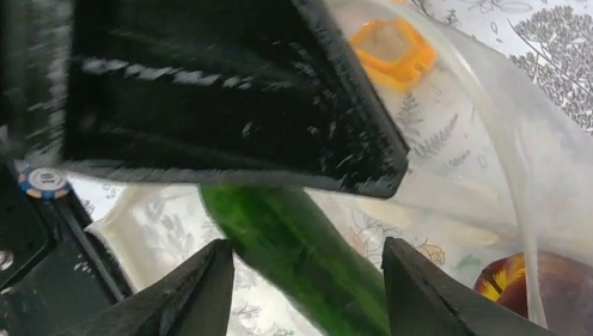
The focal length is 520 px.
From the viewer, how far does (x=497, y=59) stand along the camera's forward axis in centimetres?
33.2

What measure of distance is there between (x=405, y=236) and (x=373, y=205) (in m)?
0.03

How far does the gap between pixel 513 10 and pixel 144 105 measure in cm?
31.4

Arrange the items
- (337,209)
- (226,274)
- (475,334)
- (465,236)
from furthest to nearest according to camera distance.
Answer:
(337,209)
(465,236)
(226,274)
(475,334)

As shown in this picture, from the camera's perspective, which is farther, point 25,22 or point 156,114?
point 156,114

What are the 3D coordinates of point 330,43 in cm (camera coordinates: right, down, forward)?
(0.7, -2.5, 10.5)

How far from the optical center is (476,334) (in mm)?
77

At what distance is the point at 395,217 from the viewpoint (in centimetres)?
31.5

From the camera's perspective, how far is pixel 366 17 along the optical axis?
36.8 cm

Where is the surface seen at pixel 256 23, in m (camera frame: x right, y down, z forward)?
(-0.008, -0.028, 0.102)

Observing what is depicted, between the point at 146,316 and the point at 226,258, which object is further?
the point at 226,258

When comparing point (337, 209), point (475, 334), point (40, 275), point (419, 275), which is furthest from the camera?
point (40, 275)

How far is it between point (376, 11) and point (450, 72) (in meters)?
0.07

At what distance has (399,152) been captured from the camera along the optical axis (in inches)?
4.86

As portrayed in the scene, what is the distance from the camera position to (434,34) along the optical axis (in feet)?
1.14

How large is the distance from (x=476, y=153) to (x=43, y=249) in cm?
30.4

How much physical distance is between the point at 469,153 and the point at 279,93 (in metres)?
0.23

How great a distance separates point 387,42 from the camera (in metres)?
0.36

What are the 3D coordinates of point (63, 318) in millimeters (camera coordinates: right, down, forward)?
(-158, 102, 349)

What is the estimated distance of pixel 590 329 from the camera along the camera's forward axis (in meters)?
0.25

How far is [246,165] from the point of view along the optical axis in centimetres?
11.7

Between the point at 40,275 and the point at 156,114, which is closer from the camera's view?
the point at 156,114

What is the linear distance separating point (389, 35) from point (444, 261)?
16.5 centimetres
